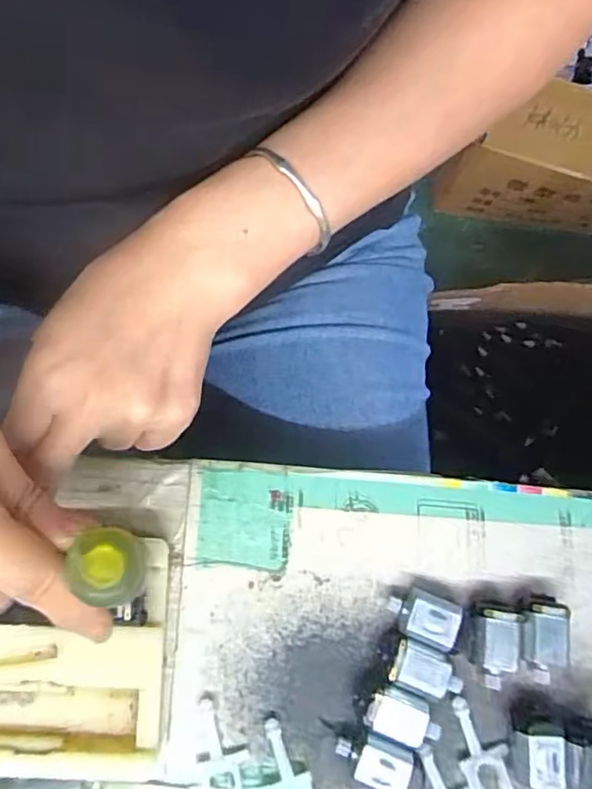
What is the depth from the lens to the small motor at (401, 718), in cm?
24.1
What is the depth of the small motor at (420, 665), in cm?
24.6
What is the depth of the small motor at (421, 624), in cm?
25.1
